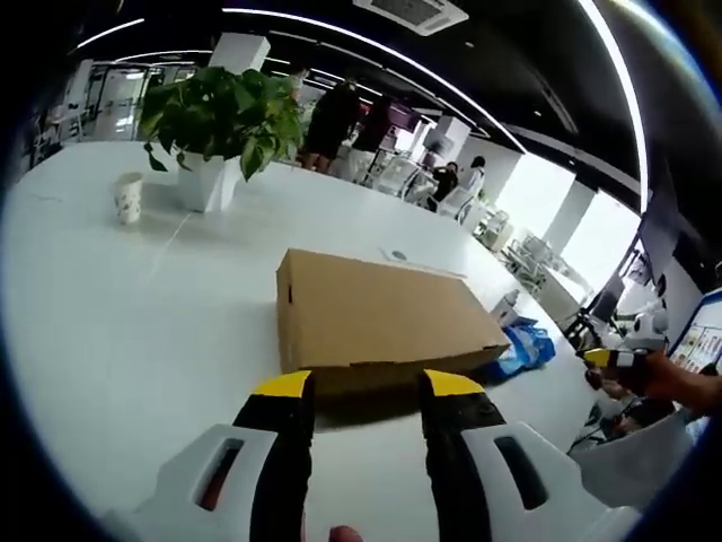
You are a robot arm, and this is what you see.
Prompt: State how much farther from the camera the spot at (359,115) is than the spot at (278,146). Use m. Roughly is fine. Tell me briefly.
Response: Just about 2.0 m.

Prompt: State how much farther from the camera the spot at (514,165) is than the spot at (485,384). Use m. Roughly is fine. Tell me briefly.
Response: Just about 4.4 m.

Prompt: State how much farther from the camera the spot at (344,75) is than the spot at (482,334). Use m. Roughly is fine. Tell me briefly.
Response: Just about 4.4 m.

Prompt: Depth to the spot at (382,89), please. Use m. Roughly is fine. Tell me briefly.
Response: It's about 5.3 m away.

